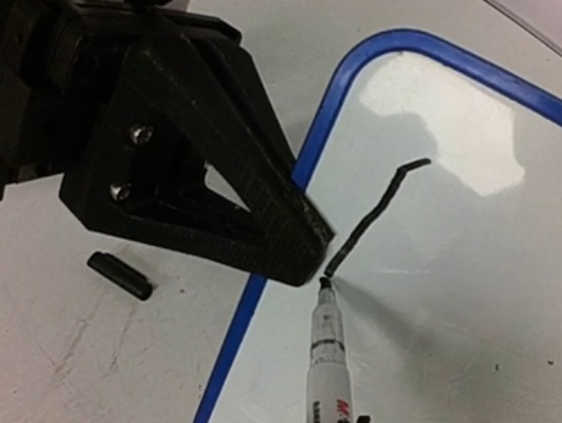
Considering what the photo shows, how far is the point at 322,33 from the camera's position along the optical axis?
432mm

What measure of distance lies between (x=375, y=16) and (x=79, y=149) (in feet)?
1.255

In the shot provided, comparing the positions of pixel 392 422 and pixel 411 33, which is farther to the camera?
pixel 392 422

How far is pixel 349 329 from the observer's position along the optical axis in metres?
0.148

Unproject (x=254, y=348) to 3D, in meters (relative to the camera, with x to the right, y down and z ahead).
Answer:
(-0.010, 0.047, 0.167)

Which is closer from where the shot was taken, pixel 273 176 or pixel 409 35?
pixel 409 35

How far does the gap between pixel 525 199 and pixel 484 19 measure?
0.437 metres

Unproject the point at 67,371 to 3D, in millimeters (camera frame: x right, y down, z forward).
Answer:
(-120, 88, 251)

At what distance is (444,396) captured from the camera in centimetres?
13.7

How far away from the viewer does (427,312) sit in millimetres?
135

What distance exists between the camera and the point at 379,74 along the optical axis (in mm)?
126

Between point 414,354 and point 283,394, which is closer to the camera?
point 414,354

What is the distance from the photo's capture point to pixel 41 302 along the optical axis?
0.272 m

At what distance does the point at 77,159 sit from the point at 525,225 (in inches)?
5.32

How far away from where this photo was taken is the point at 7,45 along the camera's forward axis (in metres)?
0.122

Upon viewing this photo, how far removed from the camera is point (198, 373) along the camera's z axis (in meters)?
0.256

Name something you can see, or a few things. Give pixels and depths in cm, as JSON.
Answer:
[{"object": "short black stroke", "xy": [375, 215], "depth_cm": 13.6}, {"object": "black marker", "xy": [329, 389], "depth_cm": 10.3}, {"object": "whiteboard", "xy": [541, 316], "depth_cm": 11.9}]

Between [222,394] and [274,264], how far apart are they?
0.219 ft
